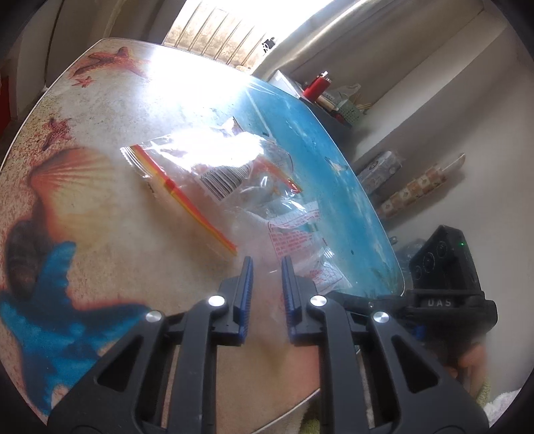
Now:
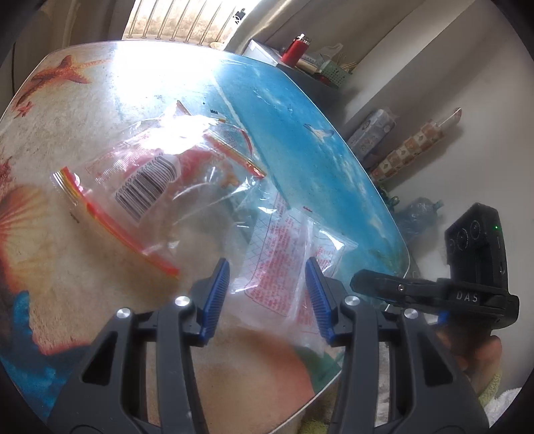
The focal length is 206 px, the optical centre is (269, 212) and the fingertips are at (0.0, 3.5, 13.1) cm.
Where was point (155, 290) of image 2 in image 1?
[212, 263]
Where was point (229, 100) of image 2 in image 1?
[268, 126]
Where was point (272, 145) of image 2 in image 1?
[300, 170]
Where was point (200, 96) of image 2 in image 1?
[246, 118]
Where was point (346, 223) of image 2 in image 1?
[354, 242]
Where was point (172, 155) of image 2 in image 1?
[246, 159]
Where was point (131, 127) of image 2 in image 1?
[195, 129]
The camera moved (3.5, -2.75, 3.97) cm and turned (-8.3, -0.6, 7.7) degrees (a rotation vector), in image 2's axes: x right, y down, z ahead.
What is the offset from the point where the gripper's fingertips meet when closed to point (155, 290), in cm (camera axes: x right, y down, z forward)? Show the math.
In image 1: (212, 263)
Lens distortion: too large to triangulate
Depth ~ 10.6 cm
Right of the camera ~ -7.0 cm
Down from the camera ~ 4.8 cm
From the fingertips = (right, down, depth) - fingertips = (-7.0, 4.8, 10.6) - (0.0, 3.5, 13.1) = (-7.0, 1.3, -2.5) cm
Between the fingers? no
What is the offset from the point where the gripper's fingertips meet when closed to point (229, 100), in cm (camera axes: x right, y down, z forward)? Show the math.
In image 1: (268, 126)
Lens distortion: too large to triangulate
Depth ~ 25.1 cm
Right of the camera ~ -5.5 cm
Down from the camera ~ -15.5 cm
From the fingertips = (right, down, depth) - fingertips = (-5.5, -15.5, 25.1) - (0.0, 3.5, 13.1) = (-5.5, -19.0, 12.0) cm
Between the fingers? no
